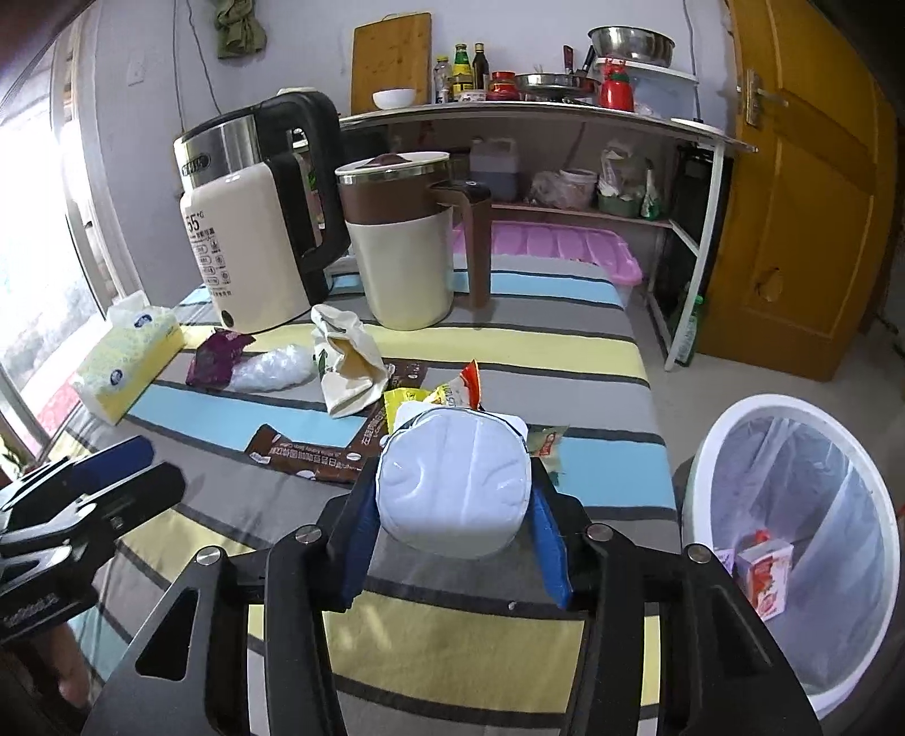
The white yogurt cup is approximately 4.7 centimeters in width.
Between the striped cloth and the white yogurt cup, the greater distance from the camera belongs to the striped cloth.
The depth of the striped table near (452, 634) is 11.9 centimeters.
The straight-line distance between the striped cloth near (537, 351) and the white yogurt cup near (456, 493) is 17.6 centimeters.
